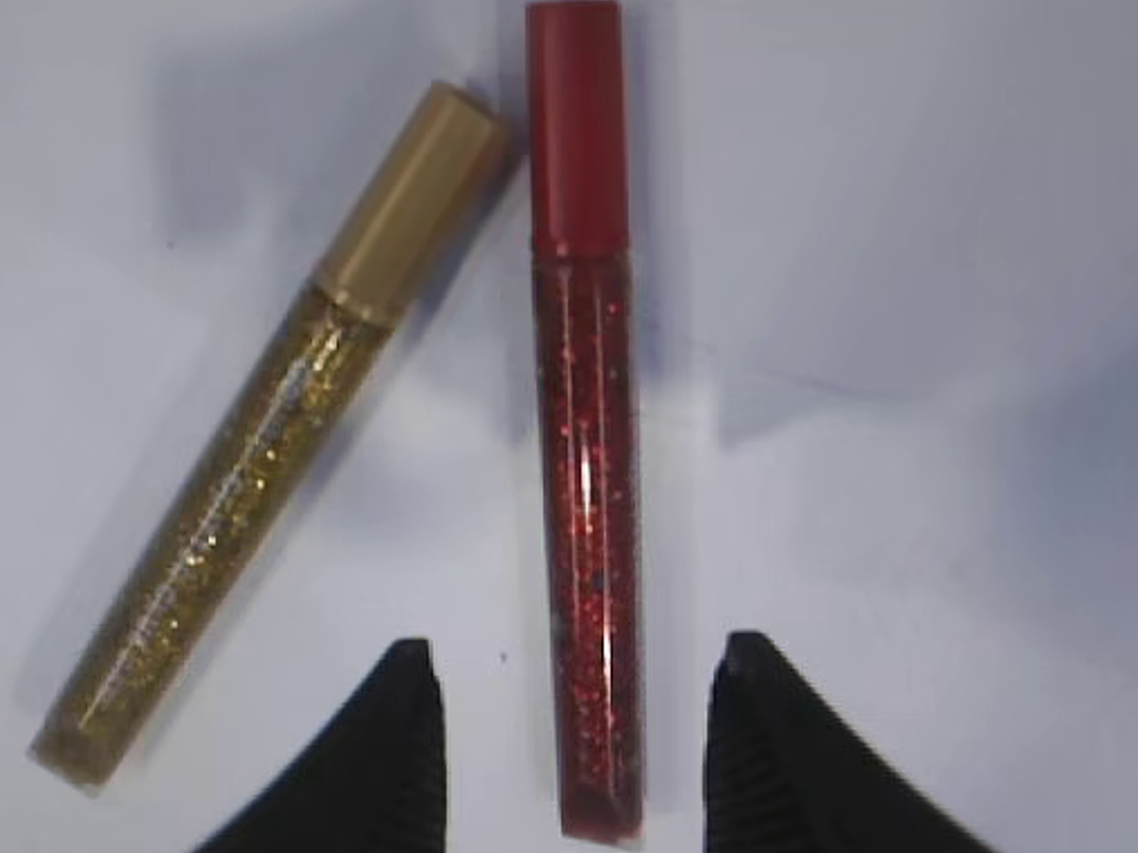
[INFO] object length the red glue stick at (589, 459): 13 centimeters.
